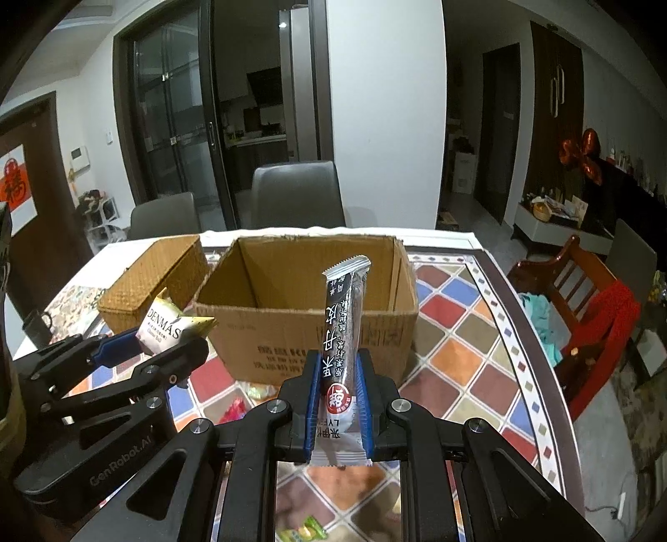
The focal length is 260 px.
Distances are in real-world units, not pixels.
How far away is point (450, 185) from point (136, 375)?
367.8 centimetres

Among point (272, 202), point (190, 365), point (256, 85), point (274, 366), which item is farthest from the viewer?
point (256, 85)

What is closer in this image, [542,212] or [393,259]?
[393,259]

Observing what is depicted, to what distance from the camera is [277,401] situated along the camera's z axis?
80mm

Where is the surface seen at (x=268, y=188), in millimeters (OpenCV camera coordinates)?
(-296, -423, 1017)

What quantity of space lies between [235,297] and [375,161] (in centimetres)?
117.6

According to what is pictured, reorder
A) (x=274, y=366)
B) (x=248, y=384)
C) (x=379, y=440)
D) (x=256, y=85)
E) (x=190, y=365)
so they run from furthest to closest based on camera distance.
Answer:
(x=256, y=85) > (x=248, y=384) > (x=274, y=366) > (x=190, y=365) > (x=379, y=440)

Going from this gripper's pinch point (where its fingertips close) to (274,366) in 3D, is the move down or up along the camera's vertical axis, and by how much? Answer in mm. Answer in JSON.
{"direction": "down", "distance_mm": 58}

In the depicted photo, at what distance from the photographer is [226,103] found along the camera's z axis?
2.753 metres

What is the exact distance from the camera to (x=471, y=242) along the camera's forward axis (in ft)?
2.039

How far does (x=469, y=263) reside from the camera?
21.35 inches

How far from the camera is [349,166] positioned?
1272 mm

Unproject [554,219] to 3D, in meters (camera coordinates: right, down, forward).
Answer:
(1.893, -0.590, 1.591)

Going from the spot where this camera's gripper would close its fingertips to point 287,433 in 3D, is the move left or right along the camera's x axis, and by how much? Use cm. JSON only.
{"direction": "left", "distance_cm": 1.7}

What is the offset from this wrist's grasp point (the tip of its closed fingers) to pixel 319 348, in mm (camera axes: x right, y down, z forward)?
(-20, 26, 127)

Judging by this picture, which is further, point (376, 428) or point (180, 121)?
point (180, 121)

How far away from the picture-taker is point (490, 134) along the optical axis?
2.368 metres

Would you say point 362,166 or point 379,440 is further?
point 362,166

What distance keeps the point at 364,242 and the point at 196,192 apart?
1731mm

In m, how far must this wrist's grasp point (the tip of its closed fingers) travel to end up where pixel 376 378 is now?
0.036

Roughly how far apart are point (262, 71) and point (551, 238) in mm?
3860

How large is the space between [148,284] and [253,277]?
0.700 ft

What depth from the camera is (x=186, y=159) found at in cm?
139.1

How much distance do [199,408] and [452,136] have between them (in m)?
3.892

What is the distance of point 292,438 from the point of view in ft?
0.223

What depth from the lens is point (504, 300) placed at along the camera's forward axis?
0.434 metres

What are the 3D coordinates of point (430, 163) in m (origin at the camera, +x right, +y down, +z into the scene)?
(0.504, -0.668, 1.209)
